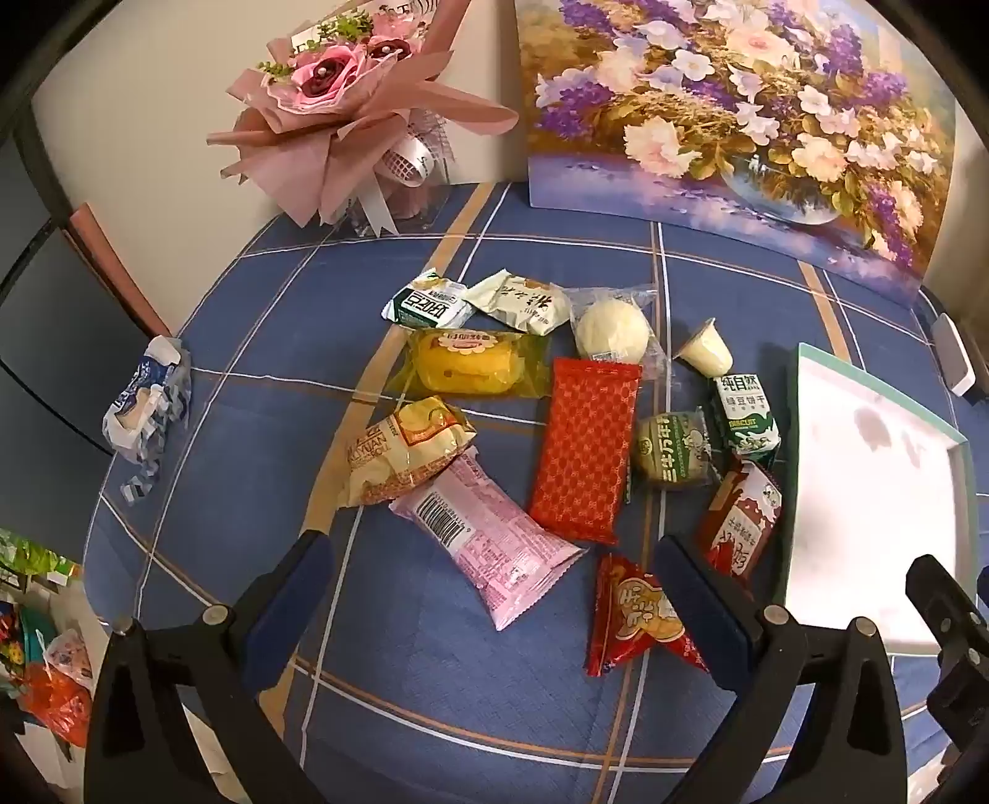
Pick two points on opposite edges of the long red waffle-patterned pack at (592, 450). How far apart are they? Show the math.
Physical span ≈ 5.5 cm
Endpoints: (542, 442), (629, 457)
Span in the image = sqrt((629 - 542)^2 + (457 - 442)^2) = 88 px
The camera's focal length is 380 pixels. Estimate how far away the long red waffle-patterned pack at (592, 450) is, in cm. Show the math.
Distance from the camera = focal length * physical span / span in the image = 380 * 5.5 / 88 = 23.8 cm
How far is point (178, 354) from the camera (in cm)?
33.4
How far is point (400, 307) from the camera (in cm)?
31.0
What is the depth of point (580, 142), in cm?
32.9
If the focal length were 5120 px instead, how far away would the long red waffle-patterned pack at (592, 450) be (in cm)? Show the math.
Distance from the camera = focal length * physical span / span in the image = 5120 * 5.5 / 88 = 320.0 cm
